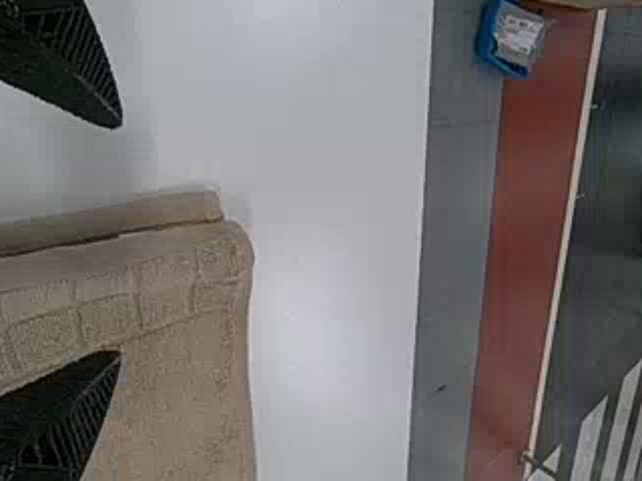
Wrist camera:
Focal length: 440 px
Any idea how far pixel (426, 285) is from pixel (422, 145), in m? roughly 1.54 m
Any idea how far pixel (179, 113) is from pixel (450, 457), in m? roughly 2.59 m
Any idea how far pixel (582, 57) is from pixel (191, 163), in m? roughly 2.65 m
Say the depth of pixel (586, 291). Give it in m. roughly 3.19 m
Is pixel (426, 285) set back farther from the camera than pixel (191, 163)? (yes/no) yes
